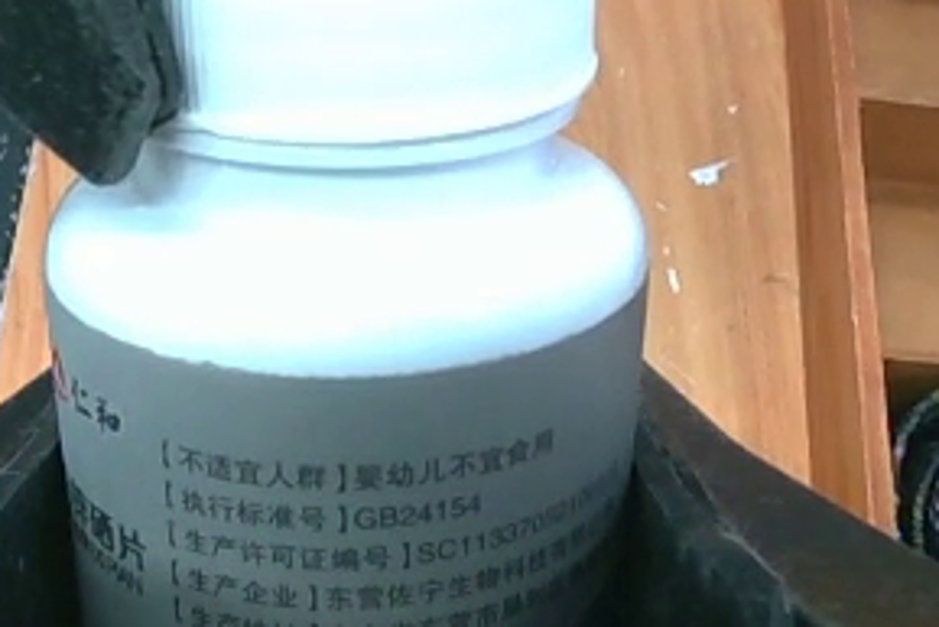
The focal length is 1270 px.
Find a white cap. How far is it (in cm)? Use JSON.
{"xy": [342, 14], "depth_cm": 8.3}
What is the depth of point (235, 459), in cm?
8.9
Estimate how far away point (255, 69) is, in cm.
8.5
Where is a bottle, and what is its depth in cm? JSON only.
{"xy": [349, 310], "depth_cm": 8.7}
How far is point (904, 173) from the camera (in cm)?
40.9
